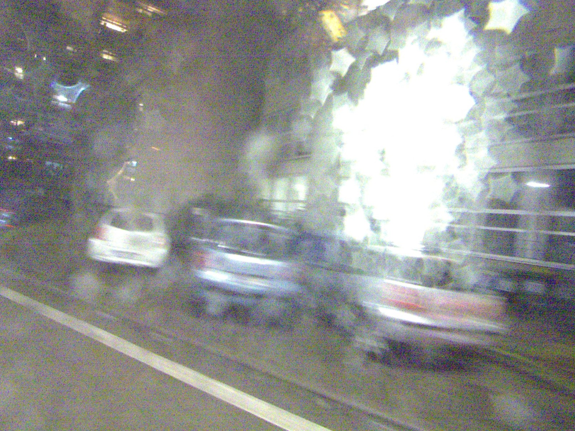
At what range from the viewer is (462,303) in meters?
4.50

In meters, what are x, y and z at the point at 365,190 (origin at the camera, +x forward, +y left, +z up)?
(17.21, -3.72, 1.15)

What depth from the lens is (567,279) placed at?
9.92 metres

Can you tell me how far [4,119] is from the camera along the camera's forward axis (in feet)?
75.5

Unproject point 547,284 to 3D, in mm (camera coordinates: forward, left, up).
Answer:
(10378, -7322, -1892)

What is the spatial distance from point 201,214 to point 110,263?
21.0 ft

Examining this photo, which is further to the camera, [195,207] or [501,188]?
[501,188]

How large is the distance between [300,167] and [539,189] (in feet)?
33.0

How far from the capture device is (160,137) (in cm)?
2032

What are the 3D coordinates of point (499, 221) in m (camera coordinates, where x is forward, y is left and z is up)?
(12.28, -7.08, -0.20)

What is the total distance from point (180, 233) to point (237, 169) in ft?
31.0

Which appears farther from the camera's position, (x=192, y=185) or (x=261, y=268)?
(x=192, y=185)

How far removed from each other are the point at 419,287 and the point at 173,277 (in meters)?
6.25

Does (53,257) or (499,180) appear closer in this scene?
(53,257)

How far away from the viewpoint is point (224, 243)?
5149mm

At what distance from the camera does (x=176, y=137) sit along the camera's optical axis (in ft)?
68.5

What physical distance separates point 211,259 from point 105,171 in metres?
29.8

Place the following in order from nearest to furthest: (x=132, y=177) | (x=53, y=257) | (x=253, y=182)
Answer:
(x=53, y=257), (x=132, y=177), (x=253, y=182)

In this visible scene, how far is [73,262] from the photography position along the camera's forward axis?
8.04m

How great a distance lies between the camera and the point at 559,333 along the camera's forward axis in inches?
316

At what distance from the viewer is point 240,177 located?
924 inches

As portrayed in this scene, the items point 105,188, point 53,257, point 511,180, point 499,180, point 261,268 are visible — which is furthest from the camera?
point 105,188

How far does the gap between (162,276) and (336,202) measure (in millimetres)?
11907
